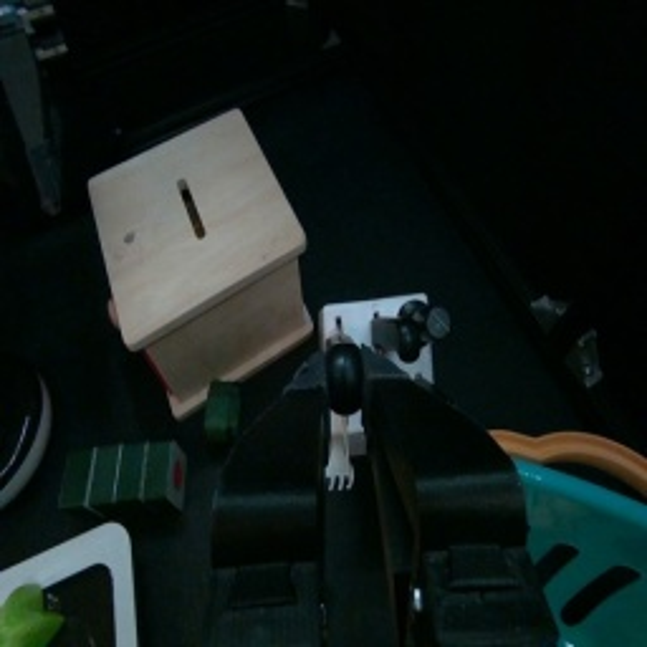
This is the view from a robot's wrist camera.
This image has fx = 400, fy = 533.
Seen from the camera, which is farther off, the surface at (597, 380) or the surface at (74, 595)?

surface at (597, 380)

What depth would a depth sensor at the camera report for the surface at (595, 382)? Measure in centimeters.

34.9

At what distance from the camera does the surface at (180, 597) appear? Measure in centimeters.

30.9

